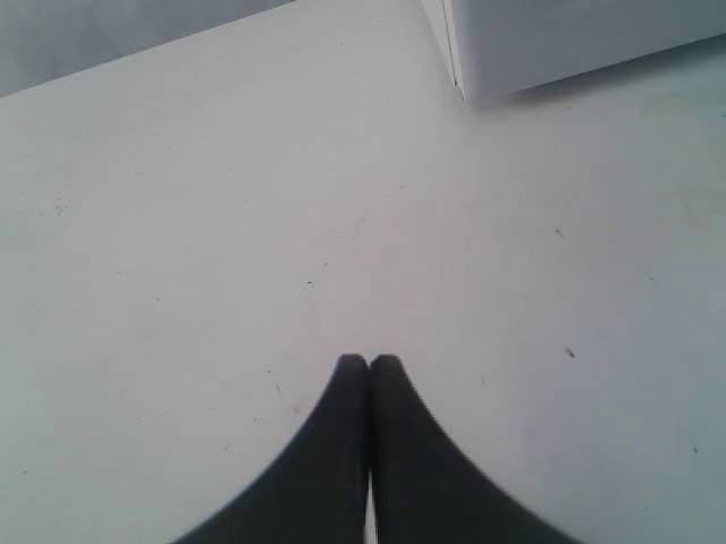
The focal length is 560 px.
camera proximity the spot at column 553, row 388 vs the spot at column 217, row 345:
The spot at column 553, row 388.
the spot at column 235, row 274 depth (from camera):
38 cm.
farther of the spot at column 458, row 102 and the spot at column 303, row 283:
The spot at column 458, row 102.
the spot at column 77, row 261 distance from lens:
43 cm.
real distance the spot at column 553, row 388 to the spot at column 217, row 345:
19 cm.
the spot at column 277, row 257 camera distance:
38 cm.
